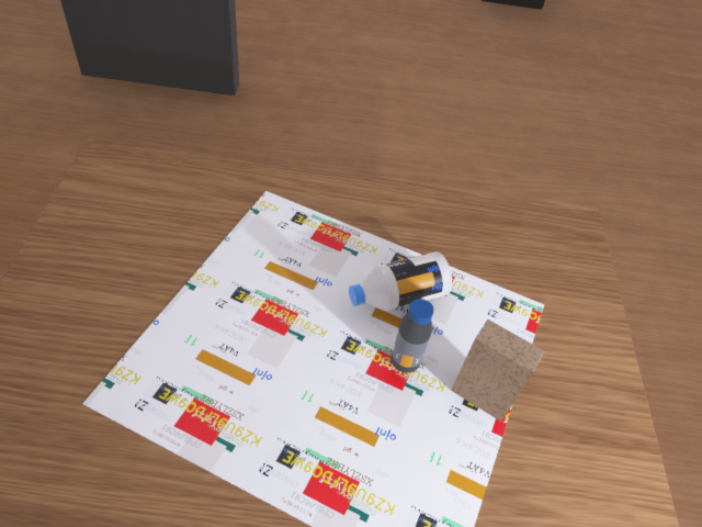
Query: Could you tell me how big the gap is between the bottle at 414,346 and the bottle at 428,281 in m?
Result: 0.05 metres.
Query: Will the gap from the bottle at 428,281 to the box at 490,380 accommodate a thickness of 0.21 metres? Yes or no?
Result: No.
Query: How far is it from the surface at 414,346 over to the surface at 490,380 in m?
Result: 0.10 metres.
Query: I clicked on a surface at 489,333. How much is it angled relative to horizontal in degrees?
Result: 0 deg.
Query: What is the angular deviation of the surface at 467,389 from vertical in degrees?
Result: 0 deg.
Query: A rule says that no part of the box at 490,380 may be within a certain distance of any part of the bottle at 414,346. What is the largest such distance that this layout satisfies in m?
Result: 0.05 metres.
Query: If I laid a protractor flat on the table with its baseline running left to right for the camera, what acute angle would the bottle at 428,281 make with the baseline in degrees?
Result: 21 deg.
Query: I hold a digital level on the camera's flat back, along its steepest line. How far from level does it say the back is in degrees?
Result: 40 deg.
